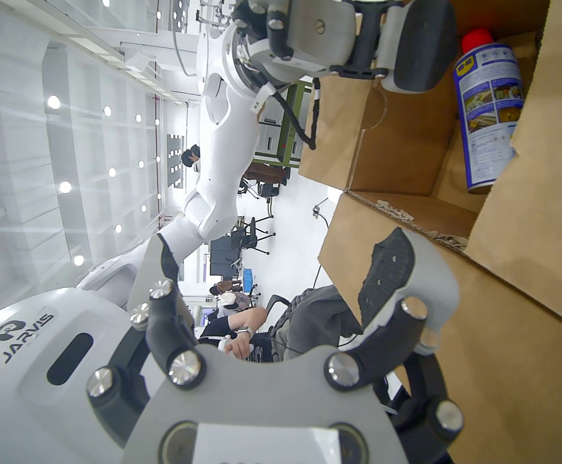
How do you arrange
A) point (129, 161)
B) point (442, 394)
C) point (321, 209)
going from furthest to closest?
point (129, 161) > point (321, 209) > point (442, 394)

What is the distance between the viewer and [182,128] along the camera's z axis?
18.963ft

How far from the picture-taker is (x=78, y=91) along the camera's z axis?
360.3 cm

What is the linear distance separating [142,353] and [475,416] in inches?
7.76

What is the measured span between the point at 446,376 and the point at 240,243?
13.224 ft

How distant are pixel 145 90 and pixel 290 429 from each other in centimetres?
717.0

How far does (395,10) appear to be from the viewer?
0.403ft

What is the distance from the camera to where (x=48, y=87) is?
309.3 cm

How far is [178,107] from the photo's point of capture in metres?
5.672

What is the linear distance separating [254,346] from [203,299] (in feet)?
14.640

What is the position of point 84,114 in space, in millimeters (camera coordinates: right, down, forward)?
(-3511, -2194, 3802)

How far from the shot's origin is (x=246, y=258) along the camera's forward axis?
16.603 feet

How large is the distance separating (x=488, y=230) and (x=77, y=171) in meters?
5.361

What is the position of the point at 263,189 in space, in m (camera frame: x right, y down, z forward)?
(-0.117, -0.647, 3.560)

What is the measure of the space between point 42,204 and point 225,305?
3.508 metres

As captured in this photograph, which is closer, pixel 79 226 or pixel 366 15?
pixel 366 15

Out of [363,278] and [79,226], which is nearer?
[363,278]

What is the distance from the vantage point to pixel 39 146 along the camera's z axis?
3.126 m

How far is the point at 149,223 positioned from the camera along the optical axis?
5.874 metres

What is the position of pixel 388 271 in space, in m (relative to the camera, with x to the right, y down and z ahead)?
(0.049, 0.018, 0.083)

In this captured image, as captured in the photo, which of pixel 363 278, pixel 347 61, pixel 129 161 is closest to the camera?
pixel 347 61

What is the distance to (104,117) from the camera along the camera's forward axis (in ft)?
13.948

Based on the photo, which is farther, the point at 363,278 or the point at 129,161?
the point at 129,161
